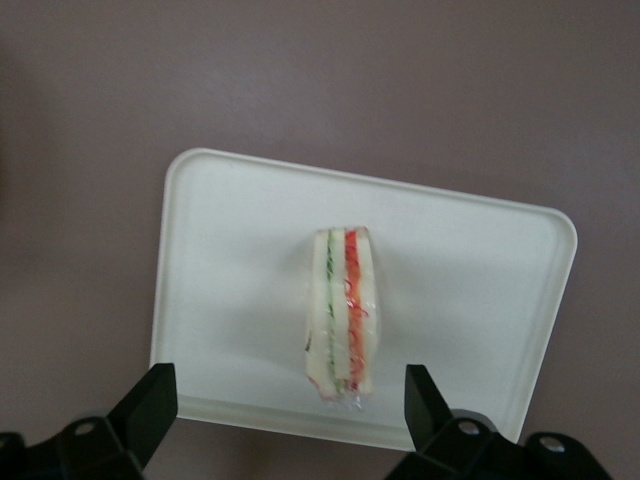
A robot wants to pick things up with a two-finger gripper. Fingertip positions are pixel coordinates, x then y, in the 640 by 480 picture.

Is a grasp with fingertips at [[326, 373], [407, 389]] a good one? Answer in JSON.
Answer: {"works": false, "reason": "finger_hits_object"}

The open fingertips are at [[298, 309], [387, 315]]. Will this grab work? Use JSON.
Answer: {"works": true}

